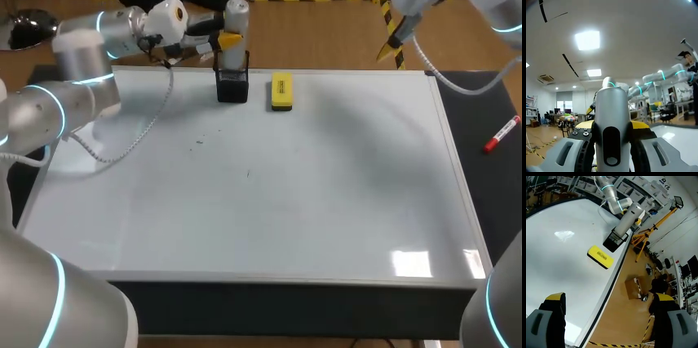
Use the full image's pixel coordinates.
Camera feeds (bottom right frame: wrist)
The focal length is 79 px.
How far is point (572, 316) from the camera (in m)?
0.18
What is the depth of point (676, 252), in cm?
212.0
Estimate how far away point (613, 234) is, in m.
0.33
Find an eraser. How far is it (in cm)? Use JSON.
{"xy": [600, 257], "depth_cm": 31.4}
